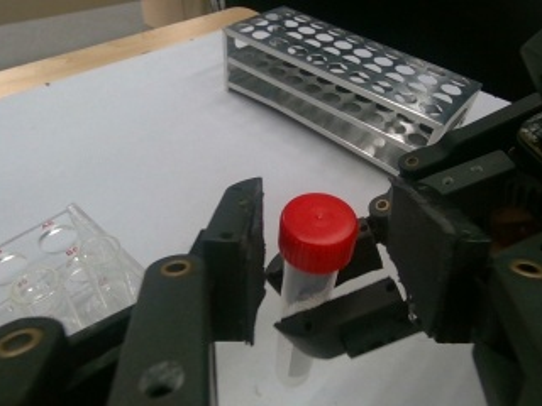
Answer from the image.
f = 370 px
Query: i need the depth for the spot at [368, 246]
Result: It's 0.142 m away.
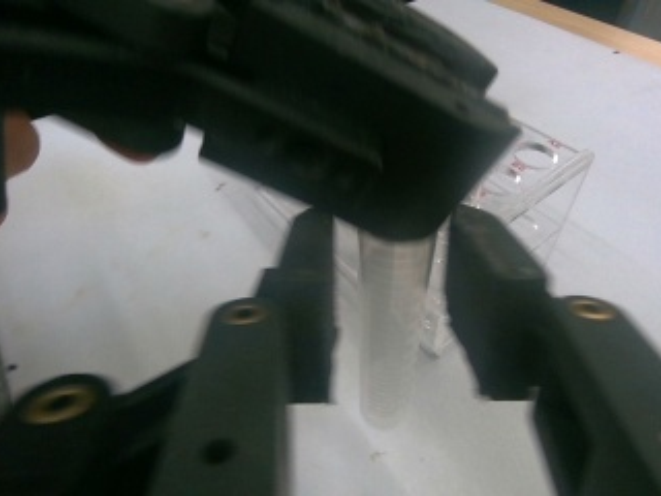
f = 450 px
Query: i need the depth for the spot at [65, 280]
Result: It's 0.239 m away.
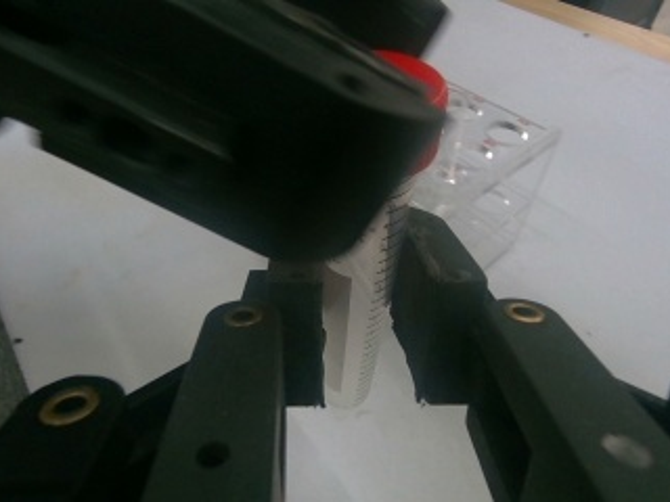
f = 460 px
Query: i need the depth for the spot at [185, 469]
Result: It's 0.046 m away.
